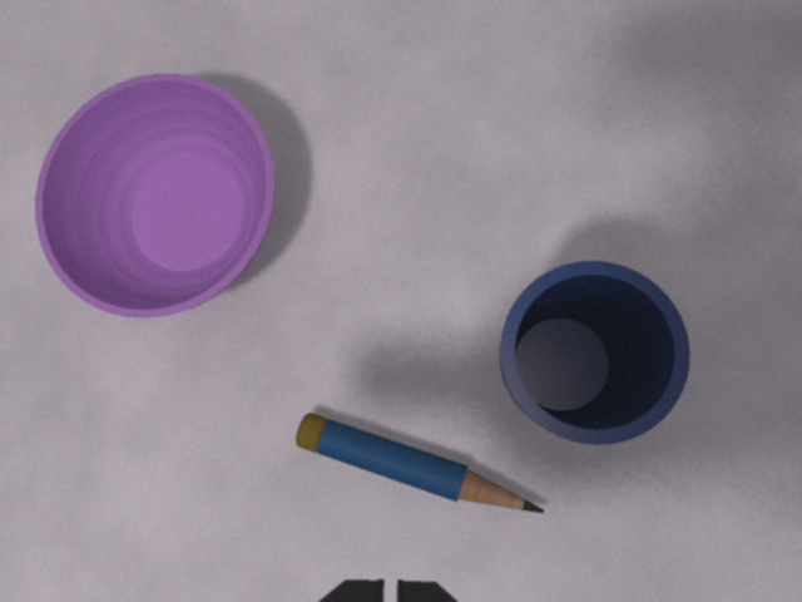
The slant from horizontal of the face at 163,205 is 0°.
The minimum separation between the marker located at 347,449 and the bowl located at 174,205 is 5.5 cm.
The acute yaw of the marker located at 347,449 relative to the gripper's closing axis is 16°.
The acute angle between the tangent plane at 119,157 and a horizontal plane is 49°.
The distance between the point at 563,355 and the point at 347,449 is 8.6 cm.
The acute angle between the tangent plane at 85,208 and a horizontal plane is 56°.
